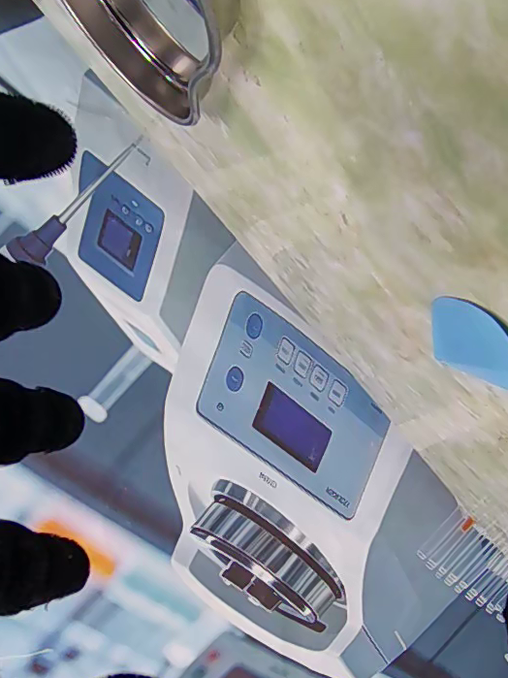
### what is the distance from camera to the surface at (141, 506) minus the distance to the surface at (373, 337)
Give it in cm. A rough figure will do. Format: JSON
{"result_cm": 19}

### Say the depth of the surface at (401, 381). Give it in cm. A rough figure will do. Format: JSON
{"result_cm": 51}

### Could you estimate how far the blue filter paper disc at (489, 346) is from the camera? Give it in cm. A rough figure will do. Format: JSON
{"result_cm": 29}

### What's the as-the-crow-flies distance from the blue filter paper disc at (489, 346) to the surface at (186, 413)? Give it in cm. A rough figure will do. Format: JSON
{"result_cm": 42}

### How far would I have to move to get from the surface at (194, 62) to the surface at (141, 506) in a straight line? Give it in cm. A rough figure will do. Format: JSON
{"result_cm": 51}

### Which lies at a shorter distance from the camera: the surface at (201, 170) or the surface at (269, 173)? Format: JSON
{"result": "surface at (269, 173)"}

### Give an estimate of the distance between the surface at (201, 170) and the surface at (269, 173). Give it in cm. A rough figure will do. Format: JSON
{"result_cm": 14}

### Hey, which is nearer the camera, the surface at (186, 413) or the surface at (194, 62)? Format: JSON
{"result": "surface at (194, 62)"}

